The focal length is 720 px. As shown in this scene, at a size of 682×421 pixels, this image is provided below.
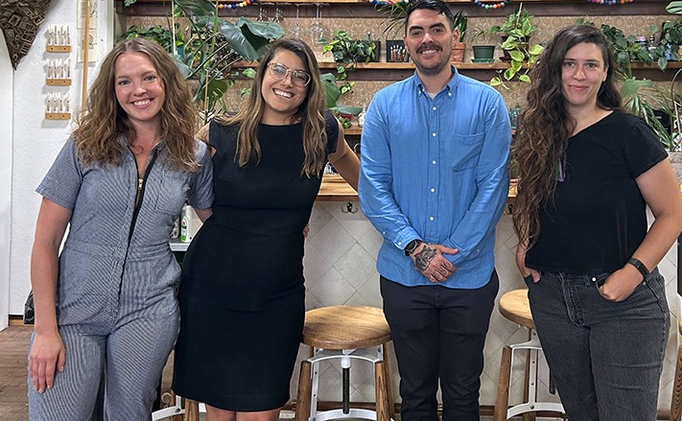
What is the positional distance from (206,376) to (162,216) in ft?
1.73

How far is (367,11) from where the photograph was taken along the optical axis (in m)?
5.17

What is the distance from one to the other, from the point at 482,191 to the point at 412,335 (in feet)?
1.58

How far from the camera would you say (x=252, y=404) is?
211 centimetres

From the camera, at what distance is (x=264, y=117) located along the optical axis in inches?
85.1

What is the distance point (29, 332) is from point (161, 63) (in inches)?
123

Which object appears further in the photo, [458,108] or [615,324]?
[458,108]

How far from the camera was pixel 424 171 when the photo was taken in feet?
7.16

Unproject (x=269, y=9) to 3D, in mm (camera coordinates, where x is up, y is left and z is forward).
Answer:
(1446, 515, 5198)

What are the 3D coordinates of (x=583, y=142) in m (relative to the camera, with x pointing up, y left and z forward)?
(0.17, -0.62, 1.84)

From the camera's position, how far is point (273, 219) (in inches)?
83.1

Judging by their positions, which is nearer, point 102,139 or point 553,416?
point 102,139

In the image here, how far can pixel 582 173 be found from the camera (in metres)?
1.83

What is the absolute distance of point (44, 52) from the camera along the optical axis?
15.2ft

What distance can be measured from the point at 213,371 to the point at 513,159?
108 centimetres

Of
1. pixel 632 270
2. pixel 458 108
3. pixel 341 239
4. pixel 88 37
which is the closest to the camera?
pixel 632 270

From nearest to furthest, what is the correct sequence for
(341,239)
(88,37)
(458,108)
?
(458,108), (341,239), (88,37)

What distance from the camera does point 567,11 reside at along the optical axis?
5.03 metres

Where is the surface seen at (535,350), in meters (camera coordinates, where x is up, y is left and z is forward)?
(-0.52, -0.73, 2.70)

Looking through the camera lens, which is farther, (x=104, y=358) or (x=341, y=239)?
(x=341, y=239)

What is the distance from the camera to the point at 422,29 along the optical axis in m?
2.10

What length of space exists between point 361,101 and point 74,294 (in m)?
3.72

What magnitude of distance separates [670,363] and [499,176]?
4.14 feet
